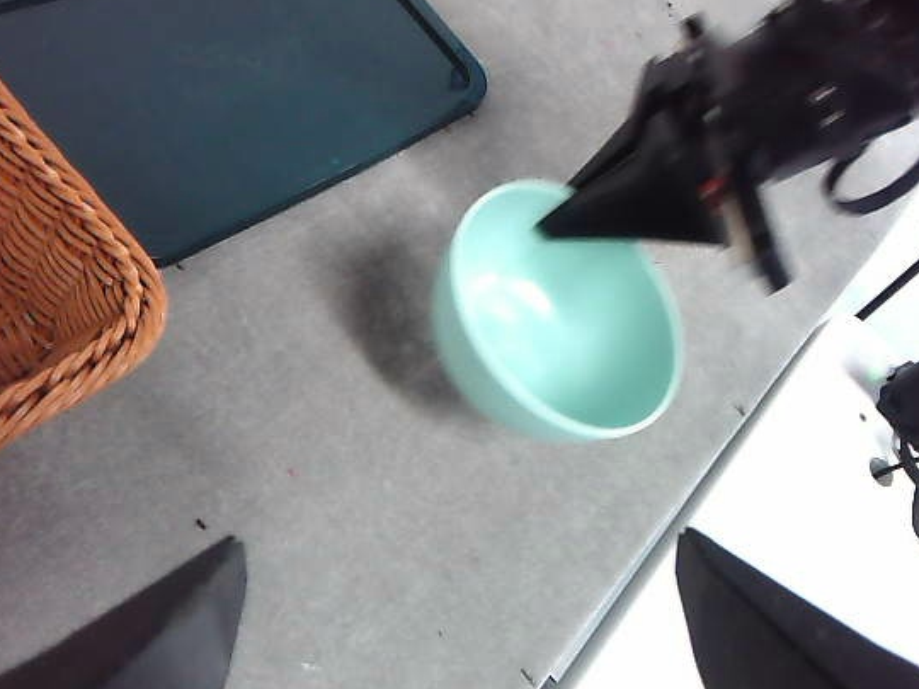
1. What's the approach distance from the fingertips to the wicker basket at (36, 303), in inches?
Around 7.7 inches.
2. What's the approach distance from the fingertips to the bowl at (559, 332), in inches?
Around 11.0 inches.
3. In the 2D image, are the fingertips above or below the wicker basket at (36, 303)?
Below.
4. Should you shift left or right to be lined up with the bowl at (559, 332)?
Right.
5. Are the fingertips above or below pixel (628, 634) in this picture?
Above.
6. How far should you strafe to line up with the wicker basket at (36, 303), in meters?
Left 0.173 meters.
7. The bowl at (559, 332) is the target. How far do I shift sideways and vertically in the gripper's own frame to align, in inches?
Right 1.9 inches; down 2.1 inches.
